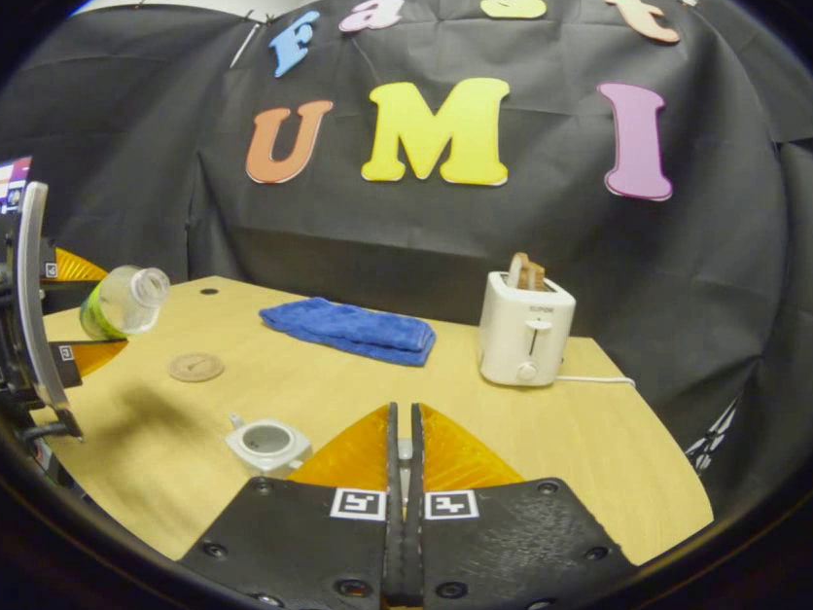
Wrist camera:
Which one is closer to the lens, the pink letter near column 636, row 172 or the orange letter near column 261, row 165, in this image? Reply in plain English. It's the pink letter.
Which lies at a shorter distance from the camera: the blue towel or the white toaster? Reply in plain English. The white toaster sits closer.
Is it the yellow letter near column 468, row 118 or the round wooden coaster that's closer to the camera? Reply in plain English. The nearer one is the round wooden coaster.
